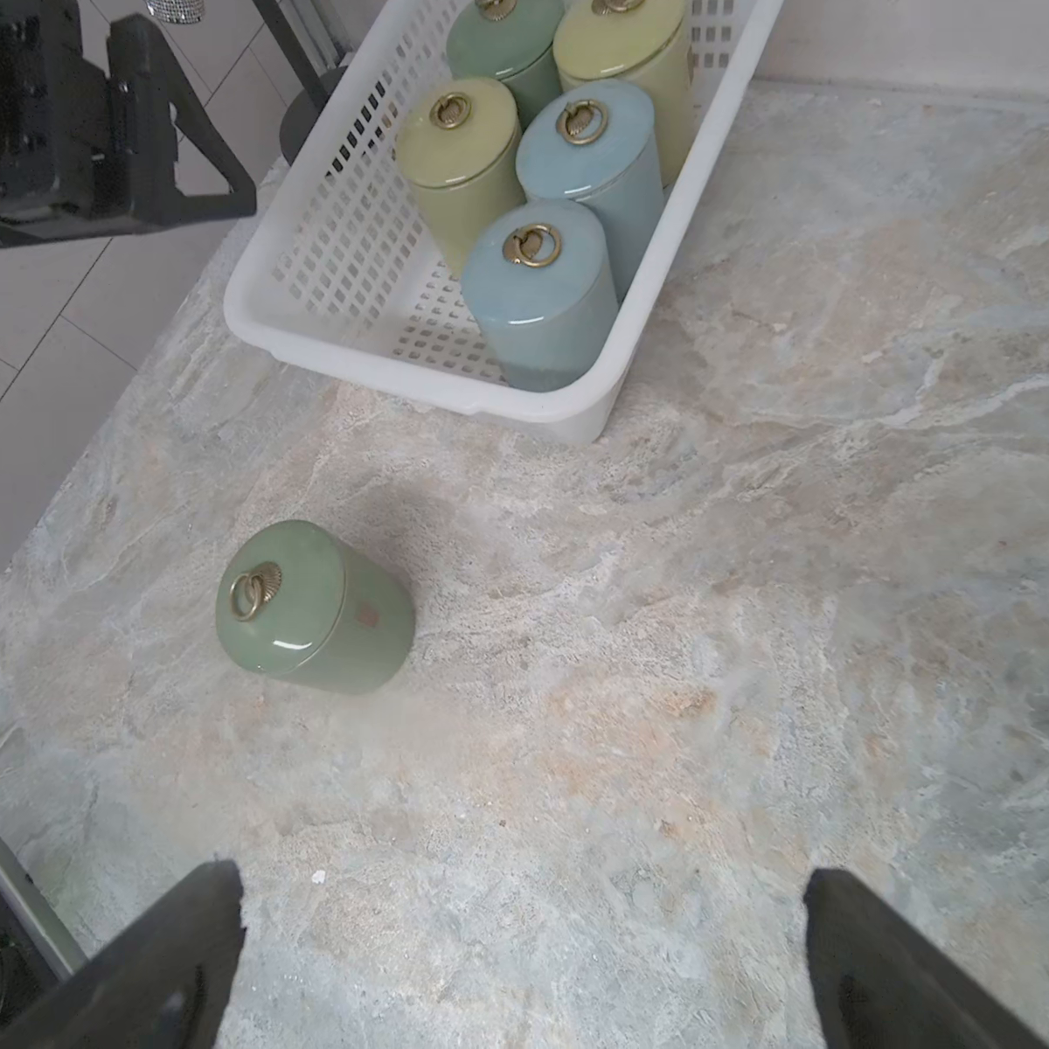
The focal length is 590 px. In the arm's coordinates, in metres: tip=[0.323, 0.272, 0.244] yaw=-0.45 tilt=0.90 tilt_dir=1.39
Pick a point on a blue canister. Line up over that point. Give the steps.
Blue canister: at (541, 303)
Spot straight below the gripper: (667, 838)
Offset right in the picture: about -0.035 m
Offset up in the picture: about 0.241 m
Picture right, in the arm's axes = (cos(yaw), sin(yaw)) = (cos(-0.45), sin(-0.45)) = (0.900, -0.435)
Picture up, in the arm's axes = (-sin(yaw), cos(yaw)) = (0.435, 0.900)
Move = offset right * picture right + offset up * picture up = -0.035 * (0.900, -0.435) + 0.241 * (0.435, 0.900) = (0.073, 0.232) m
Target = tip + move = (0.323, 0.272) + (0.073, 0.232) = (0.396, 0.504) m
Length of the move = sqrt(0.073^2 + 0.232^2) = 0.243 m
Lined up before the move (within 0.02 m)? 0.243 >= 0.02, so no
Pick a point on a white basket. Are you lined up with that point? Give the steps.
White basket: at (343, 293)
Spot straight below the gripper: (667, 838)
Offset right in the picture: about -0.204 m
Offset up in the picture: about 0.344 m
Picture right, in the arm's axes = (cos(yaw), sin(yaw)) = (cos(-0.45), sin(-0.45)) = (0.900, -0.435)
Picture up, in the arm's axes = (-sin(yaw), cos(yaw)) = (0.435, 0.900)
Move = offset right * picture right + offset up * picture up = -0.204 * (0.900, -0.435) + 0.344 * (0.435, 0.900) = (-0.034, 0.398) m
Target = tip + move = (0.323, 0.272) + (-0.034, 0.398) = (0.289, 0.670) m
Length of the move = sqrt((-0.034)^2 + 0.398^2) = 0.399 m
Lined up (within 0.02 m)? 0.399 >= 0.02, so no
